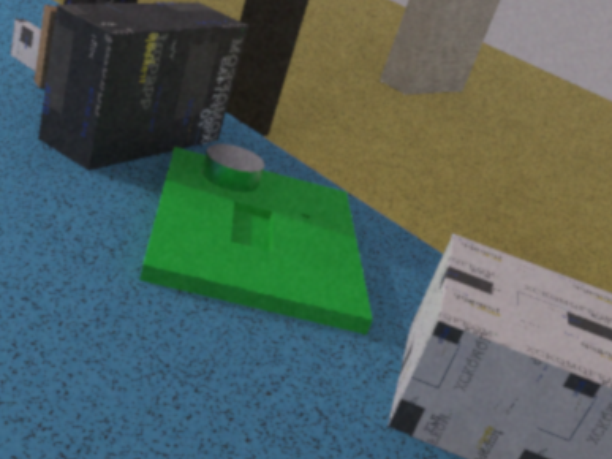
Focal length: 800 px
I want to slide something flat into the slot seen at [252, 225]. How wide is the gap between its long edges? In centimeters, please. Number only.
3.0
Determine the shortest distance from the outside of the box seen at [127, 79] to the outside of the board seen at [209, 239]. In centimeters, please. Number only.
1.1
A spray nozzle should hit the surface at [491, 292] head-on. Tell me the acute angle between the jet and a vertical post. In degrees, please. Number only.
0
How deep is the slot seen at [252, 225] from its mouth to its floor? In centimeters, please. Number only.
0.7
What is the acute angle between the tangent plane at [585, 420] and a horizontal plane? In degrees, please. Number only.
90
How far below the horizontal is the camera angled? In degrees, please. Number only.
25
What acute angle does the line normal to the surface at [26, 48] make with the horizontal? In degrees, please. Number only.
0
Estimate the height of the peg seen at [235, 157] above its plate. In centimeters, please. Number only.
1.8
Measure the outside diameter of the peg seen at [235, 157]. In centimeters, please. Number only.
4.7
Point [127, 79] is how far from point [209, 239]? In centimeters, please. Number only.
14.6
